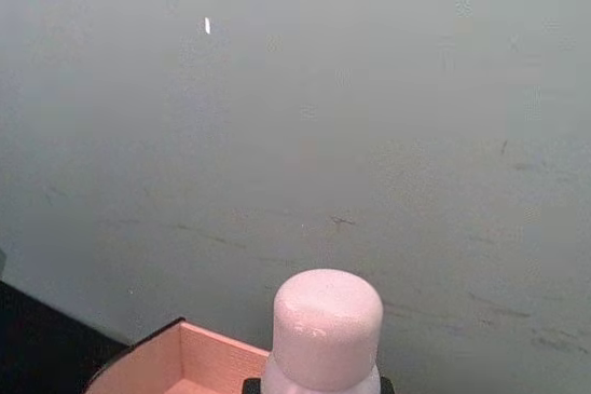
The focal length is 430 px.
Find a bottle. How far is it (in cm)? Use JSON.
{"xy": [319, 378], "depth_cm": 12.5}
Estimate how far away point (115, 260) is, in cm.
51.2
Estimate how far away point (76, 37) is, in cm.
42.7
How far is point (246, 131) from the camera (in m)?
0.352
